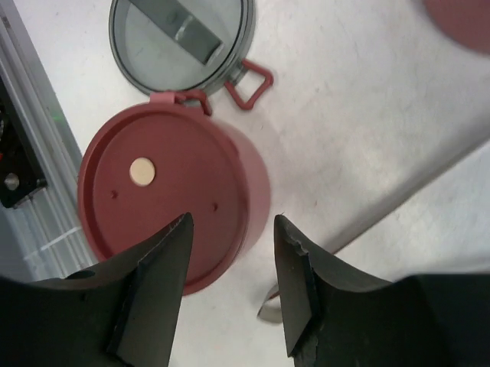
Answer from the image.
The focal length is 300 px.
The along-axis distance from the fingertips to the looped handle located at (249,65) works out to 6.3 in.
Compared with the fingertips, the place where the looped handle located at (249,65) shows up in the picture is higher.
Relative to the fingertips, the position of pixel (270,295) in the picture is lower.
